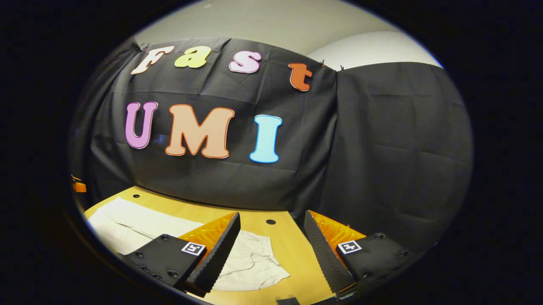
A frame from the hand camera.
Estimate the camera's range to pixel (x=261, y=216).
=> around 74.2 centimeters
Determine whether pixel (x=335, y=130) is located at a distance greater than 190 centimeters from the camera.
=> no
Under 30 centimeters from the camera, pixel (x=253, y=66)?
=> no
